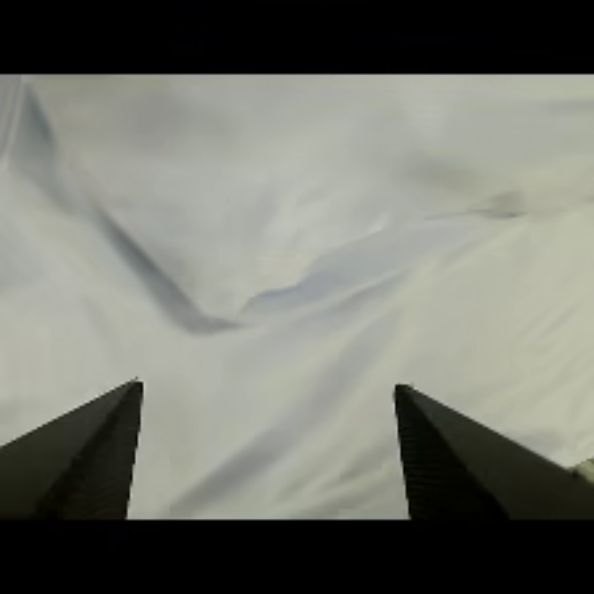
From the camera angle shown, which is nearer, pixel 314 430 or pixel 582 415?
pixel 314 430

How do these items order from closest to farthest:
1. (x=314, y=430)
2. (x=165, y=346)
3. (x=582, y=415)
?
(x=165, y=346) → (x=314, y=430) → (x=582, y=415)

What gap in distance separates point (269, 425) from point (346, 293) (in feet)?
0.226

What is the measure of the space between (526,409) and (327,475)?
135mm

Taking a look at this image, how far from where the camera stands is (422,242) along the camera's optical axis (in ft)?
0.836

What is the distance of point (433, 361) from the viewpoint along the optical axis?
30.4cm

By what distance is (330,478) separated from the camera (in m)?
0.320

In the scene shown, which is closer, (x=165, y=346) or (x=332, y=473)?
(x=165, y=346)

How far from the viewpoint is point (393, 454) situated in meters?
0.335

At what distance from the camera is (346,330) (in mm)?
262

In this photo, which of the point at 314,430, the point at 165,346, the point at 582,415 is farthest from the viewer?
the point at 582,415

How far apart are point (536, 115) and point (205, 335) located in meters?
0.150

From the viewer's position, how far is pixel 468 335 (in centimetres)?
30.4

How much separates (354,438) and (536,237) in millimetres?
126

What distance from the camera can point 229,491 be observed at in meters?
0.289

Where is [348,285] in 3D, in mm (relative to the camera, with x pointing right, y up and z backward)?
(28, 9, -248)

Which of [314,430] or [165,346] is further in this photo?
[314,430]

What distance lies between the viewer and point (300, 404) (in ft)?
0.906

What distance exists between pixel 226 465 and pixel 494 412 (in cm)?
16.6

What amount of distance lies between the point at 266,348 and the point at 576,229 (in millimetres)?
159

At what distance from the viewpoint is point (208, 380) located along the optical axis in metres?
0.242

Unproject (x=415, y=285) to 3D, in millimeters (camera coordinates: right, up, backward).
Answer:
(58, 9, -266)

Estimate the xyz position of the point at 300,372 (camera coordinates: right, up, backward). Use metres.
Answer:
(0.010, -0.027, -0.264)
